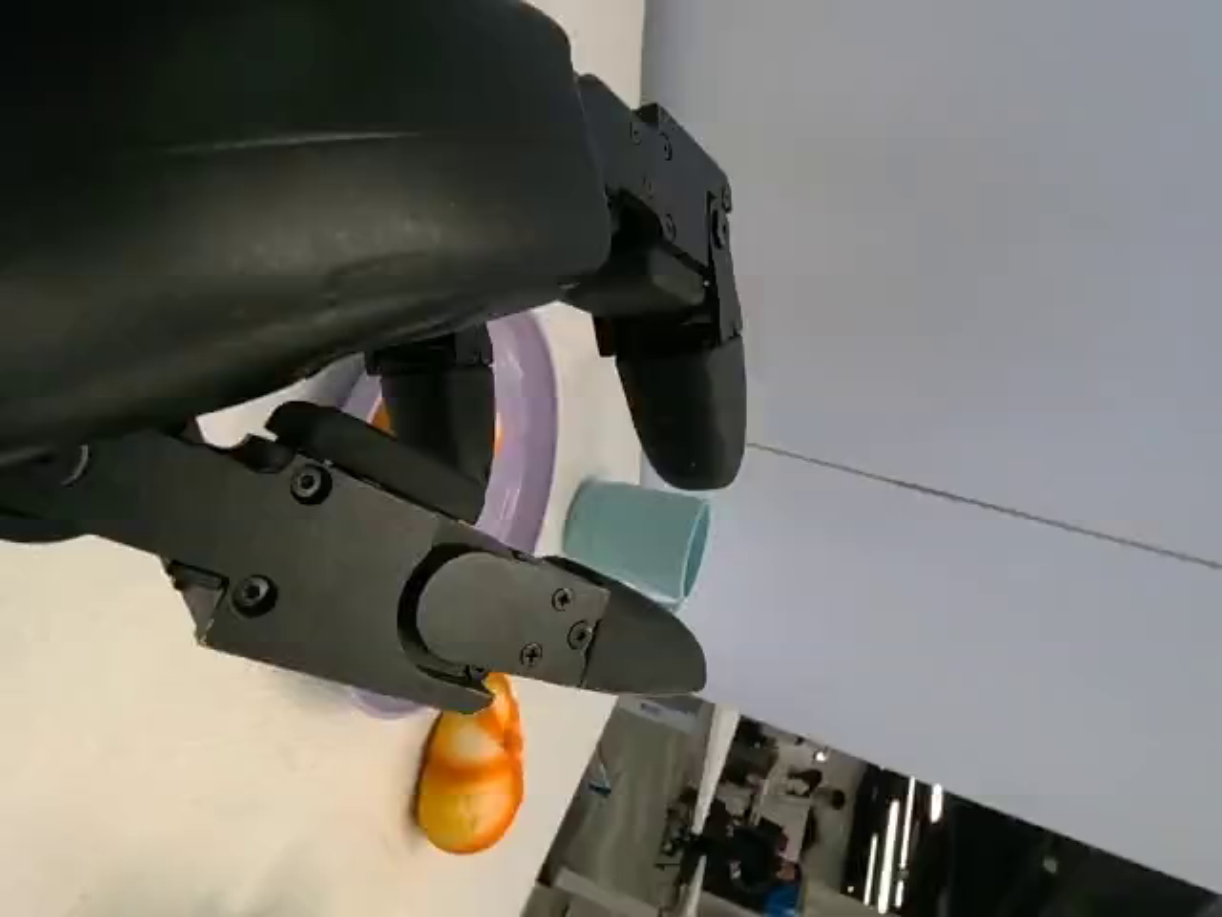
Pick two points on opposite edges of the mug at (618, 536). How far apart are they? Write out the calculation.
Actual size ~ 11.6 cm
Edges: (565, 523), (702, 558)
Apparent size = sqrt((702 - 565)**2 + (558 - 523)**2) = 141 px
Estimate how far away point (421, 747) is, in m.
0.43
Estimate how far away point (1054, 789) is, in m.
0.73
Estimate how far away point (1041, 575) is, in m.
0.61
